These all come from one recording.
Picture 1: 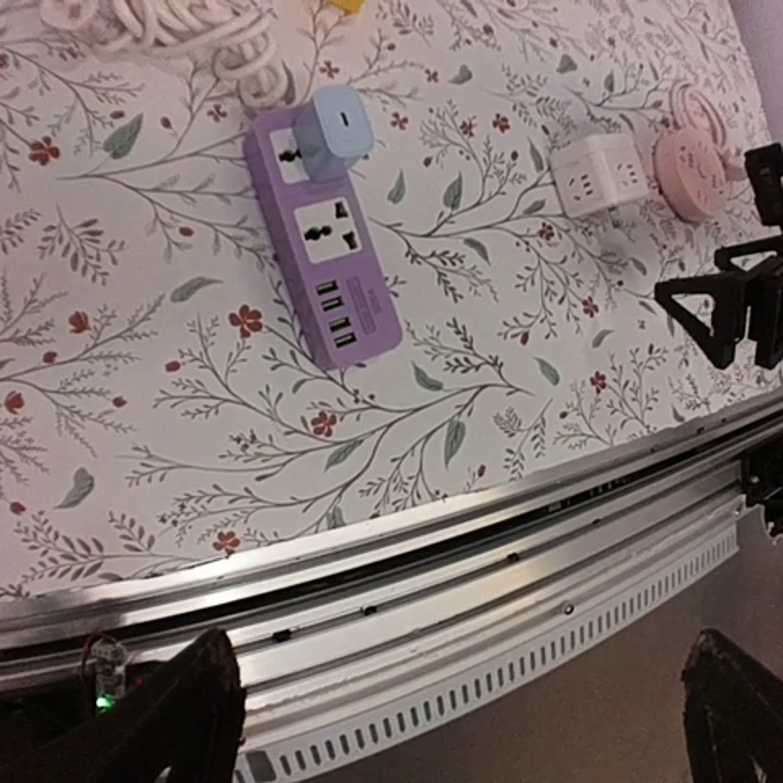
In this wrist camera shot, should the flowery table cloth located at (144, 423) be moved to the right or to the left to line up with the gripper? right
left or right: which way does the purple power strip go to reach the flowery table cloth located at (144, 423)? left
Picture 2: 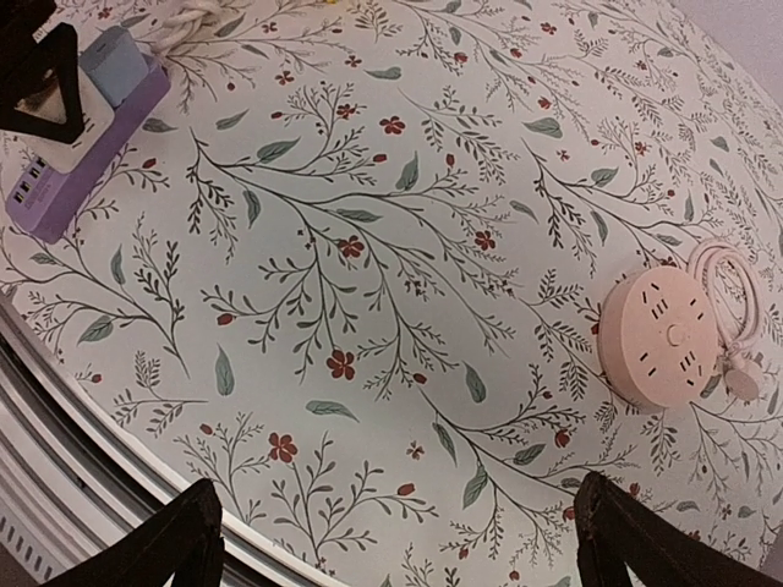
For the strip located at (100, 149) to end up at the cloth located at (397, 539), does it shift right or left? right
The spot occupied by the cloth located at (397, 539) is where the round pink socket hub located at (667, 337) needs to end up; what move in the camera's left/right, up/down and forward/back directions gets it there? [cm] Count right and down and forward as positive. (-18.5, 12.4, -1.3)
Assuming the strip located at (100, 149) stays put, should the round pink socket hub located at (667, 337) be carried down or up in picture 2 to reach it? up
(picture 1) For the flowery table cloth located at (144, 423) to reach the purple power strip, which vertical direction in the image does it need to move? up
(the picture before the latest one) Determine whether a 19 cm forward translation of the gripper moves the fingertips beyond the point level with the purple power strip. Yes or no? no
